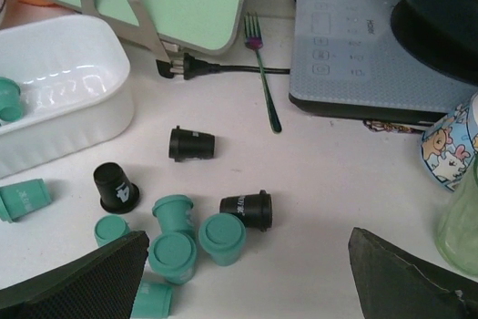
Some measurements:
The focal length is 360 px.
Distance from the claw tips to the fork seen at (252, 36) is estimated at 41.0 cm.
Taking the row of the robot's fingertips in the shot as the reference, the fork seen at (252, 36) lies above it.
